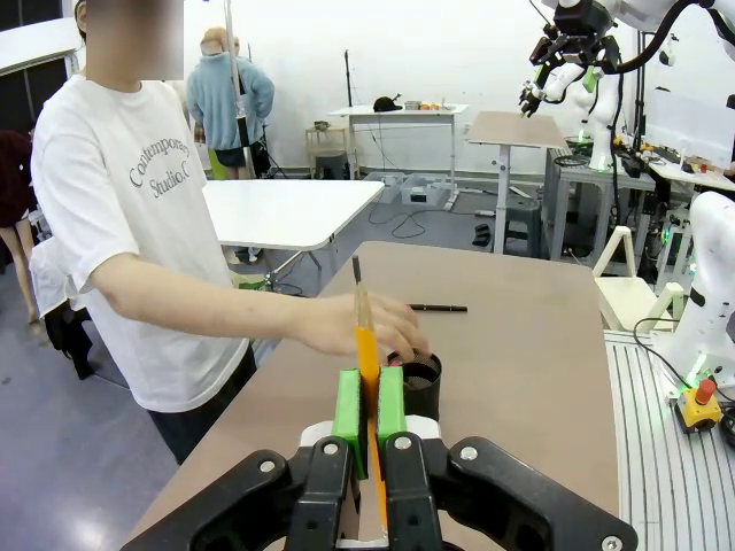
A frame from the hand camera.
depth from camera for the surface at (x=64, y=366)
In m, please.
2.112 meters
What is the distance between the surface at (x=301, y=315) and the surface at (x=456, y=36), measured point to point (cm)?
406.8 centimeters
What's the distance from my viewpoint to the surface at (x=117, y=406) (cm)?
183.4 centimeters
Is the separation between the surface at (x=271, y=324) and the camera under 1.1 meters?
yes
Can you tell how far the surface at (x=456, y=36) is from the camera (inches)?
139.5 inches
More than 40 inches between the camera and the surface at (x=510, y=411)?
no
